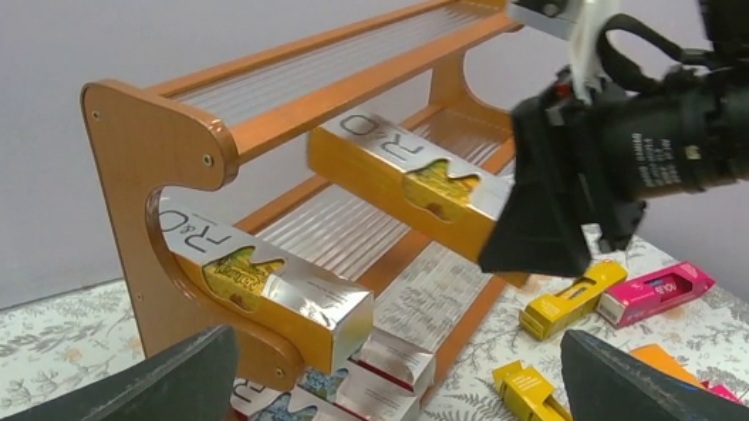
[request] How wide should I open the fingers to get around the magenta carton near column 655, row 293?
[reply] Roughly 4.9 cm.
